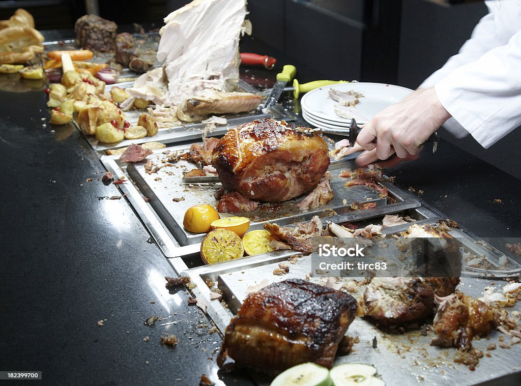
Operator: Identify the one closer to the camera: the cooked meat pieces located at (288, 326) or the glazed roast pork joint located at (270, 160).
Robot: the cooked meat pieces
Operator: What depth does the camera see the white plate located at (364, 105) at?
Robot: around 6.6 ft
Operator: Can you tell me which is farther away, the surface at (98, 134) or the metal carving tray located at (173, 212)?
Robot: the surface at (98, 134)
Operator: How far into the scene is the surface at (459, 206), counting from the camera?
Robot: around 5.3 ft
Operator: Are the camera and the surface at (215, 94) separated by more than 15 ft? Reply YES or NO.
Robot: NO
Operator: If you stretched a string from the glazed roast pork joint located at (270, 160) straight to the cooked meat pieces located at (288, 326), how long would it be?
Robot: around 1.4 ft
